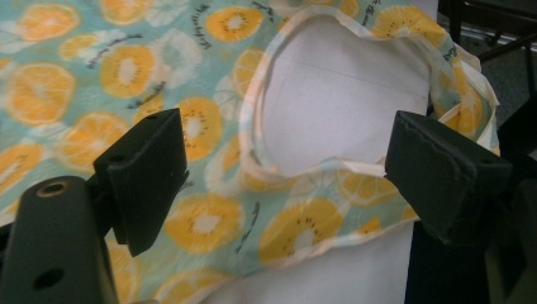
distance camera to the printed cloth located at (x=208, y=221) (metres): 0.165
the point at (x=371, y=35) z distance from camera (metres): 0.224
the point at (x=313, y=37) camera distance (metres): 0.230
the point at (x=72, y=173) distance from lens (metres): 0.176
